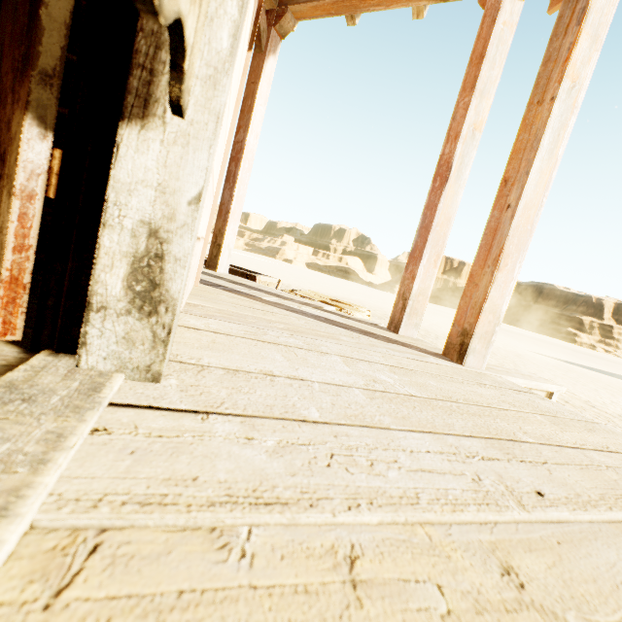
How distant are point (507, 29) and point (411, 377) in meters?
2.59

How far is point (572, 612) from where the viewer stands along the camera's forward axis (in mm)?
362

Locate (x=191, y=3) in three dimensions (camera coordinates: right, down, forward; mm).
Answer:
(-146, -378, 382)

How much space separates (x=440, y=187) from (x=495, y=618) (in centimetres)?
243

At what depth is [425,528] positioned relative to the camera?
43 cm

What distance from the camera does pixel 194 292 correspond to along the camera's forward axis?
176 cm

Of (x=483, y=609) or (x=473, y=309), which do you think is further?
(x=473, y=309)

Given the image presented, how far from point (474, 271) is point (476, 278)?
1.9 inches

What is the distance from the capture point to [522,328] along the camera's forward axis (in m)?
78.6

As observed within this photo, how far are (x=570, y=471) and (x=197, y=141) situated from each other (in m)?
1.09

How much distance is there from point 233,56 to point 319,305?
2295 mm

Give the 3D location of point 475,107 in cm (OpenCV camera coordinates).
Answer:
(116, -144, 220)

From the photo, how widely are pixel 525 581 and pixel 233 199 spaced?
341cm

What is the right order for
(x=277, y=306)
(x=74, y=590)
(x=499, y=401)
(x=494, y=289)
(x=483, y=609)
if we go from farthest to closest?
(x=277, y=306) → (x=494, y=289) → (x=499, y=401) → (x=483, y=609) → (x=74, y=590)

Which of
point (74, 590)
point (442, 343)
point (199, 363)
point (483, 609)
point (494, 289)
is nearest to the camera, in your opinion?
point (74, 590)

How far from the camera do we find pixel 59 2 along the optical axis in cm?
50

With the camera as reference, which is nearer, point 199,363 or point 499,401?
point 199,363

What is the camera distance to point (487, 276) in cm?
174

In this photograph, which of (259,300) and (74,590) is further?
(259,300)

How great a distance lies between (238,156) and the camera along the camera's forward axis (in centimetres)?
321

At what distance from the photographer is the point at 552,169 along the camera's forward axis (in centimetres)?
167

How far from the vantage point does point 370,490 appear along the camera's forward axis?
474 millimetres

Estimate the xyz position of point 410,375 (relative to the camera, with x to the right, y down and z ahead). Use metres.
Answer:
(0.40, 0.26, 1.24)
